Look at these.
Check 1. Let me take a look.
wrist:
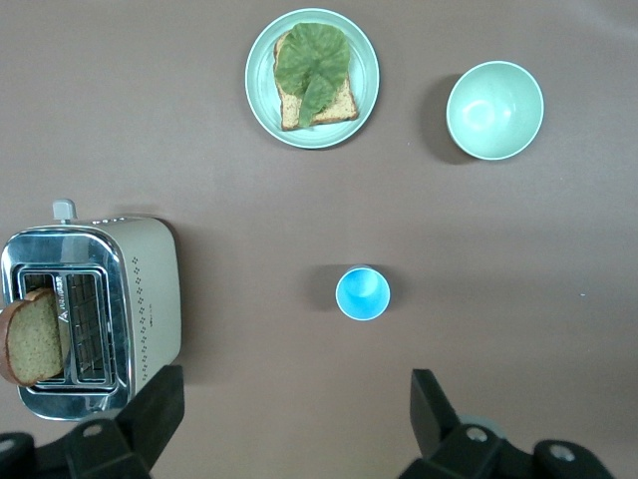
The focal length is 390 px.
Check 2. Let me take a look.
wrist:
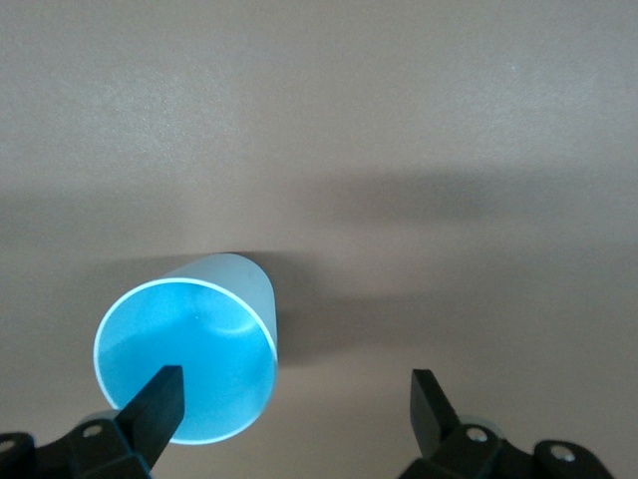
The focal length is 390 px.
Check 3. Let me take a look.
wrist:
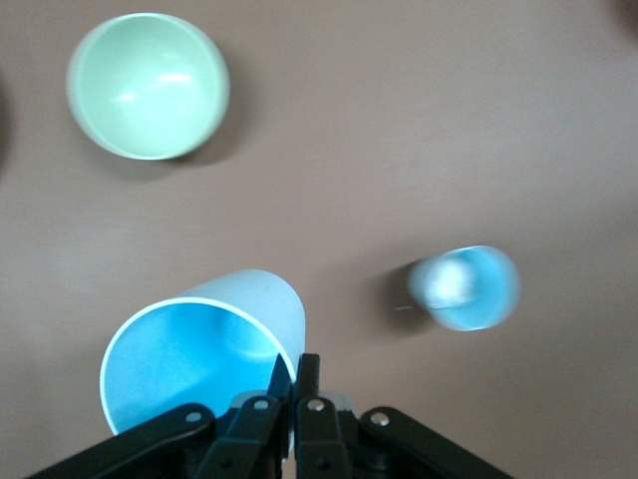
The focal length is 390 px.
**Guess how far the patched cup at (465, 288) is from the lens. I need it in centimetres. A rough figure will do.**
41 cm

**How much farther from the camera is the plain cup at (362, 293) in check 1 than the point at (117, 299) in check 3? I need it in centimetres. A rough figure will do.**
22 cm

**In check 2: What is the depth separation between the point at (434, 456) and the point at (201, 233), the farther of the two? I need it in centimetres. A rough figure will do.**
14 cm

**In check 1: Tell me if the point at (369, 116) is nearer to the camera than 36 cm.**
no

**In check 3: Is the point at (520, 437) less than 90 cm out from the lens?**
yes

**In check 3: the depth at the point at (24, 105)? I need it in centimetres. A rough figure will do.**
39 cm

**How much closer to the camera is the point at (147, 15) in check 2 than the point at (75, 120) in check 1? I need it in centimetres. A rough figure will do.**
40 cm

